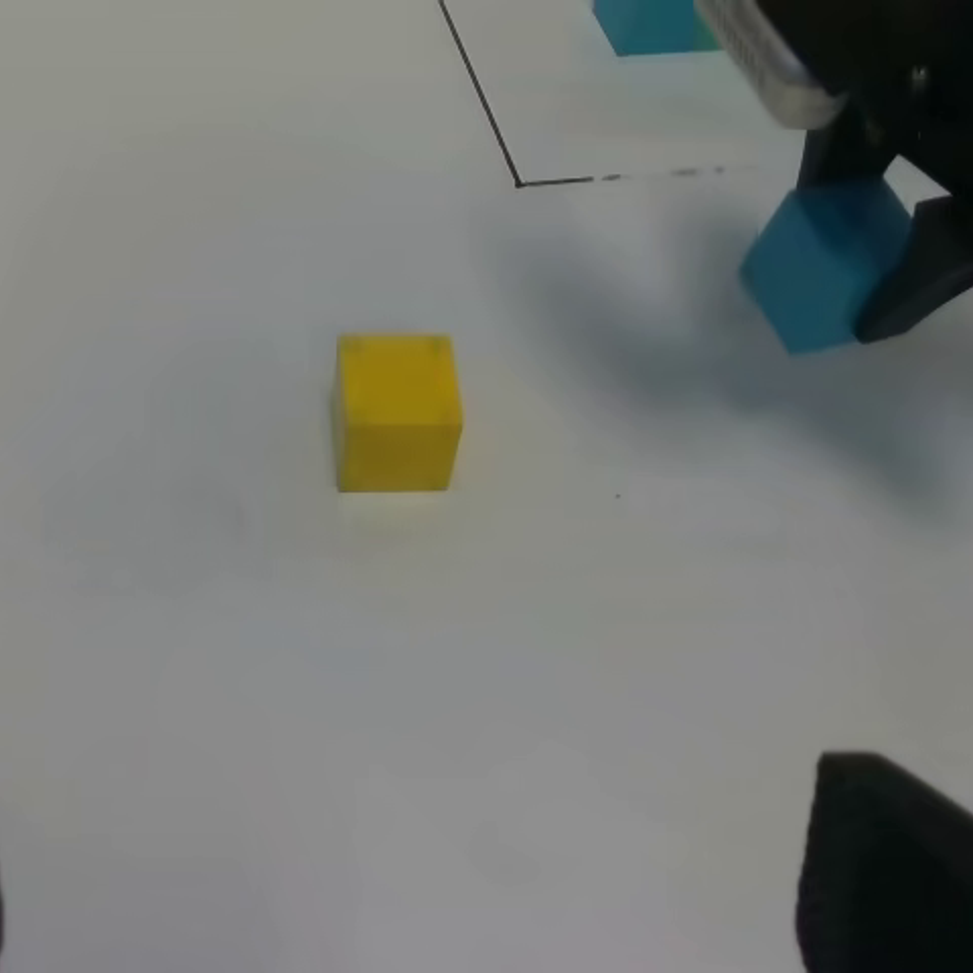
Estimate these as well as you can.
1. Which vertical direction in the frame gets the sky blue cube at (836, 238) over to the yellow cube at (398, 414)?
down
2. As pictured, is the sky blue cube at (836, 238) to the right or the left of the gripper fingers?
right
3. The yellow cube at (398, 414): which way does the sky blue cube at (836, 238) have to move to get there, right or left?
left
